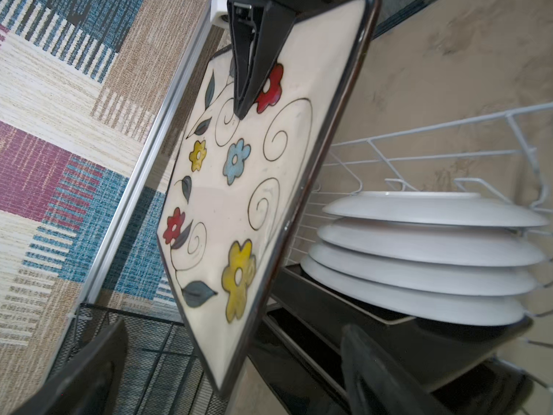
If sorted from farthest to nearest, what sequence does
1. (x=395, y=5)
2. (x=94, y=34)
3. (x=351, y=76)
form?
(x=395, y=5) > (x=94, y=34) > (x=351, y=76)

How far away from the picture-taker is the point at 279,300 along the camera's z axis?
259mm

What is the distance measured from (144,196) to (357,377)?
20.17 inches

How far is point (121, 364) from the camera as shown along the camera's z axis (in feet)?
0.266

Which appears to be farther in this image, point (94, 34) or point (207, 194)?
point (94, 34)

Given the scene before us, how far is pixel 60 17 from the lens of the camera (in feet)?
1.254

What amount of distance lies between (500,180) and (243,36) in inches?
14.14

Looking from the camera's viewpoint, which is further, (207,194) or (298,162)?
(207,194)

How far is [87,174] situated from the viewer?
1.388 feet

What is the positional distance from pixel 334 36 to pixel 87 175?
0.496 metres

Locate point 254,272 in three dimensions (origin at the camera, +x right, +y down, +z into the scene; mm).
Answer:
(-13, 34, 140)

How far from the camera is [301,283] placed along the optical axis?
0.886 ft

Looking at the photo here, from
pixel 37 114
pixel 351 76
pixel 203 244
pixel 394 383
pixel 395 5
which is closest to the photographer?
pixel 394 383

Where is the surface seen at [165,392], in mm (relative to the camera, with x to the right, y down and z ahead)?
(-247, 384, 522)

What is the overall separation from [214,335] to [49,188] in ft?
1.503

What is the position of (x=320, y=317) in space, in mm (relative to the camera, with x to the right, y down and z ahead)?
(35, 87, 223)

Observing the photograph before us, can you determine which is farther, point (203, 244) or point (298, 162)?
point (203, 244)

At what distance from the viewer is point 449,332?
0.693ft

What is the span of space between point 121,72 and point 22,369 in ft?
1.841

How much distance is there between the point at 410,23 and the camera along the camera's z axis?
1.883ft

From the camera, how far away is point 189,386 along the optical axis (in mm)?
541

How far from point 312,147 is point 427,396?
0.093 metres

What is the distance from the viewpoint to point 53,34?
37.7 centimetres
